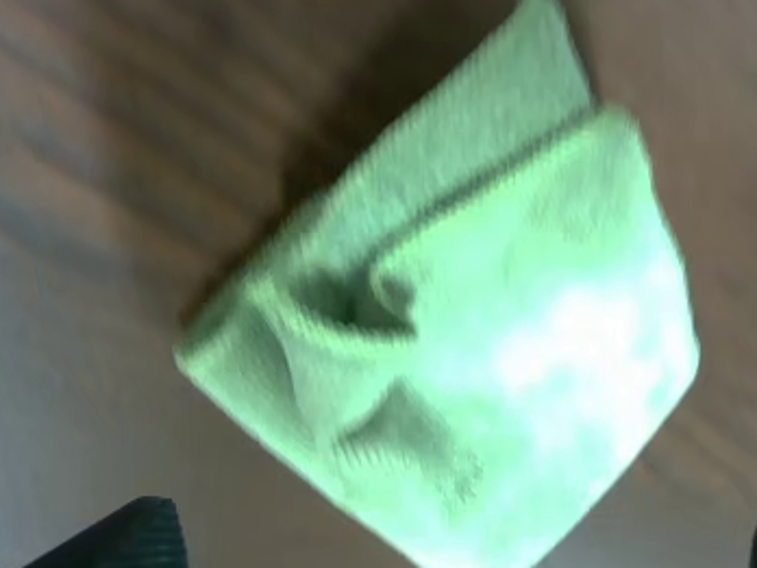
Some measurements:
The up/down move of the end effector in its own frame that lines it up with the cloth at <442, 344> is 3cm down.
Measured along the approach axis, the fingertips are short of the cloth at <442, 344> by 9cm.
